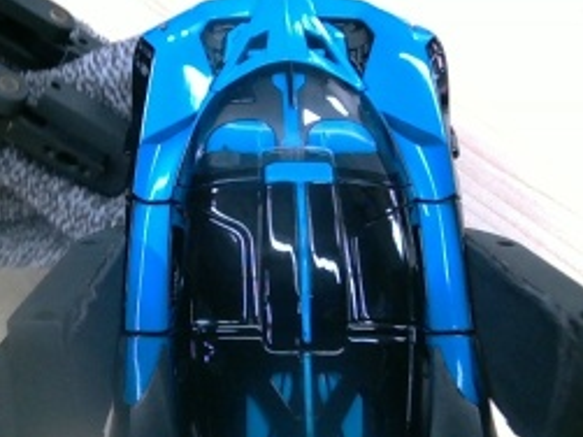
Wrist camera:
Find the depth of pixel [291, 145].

8.7 centimetres

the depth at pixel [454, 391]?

7.9 centimetres

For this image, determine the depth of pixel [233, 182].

8.3 centimetres

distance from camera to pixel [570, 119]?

22.2 centimetres

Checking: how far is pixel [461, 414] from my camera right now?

7.7 centimetres

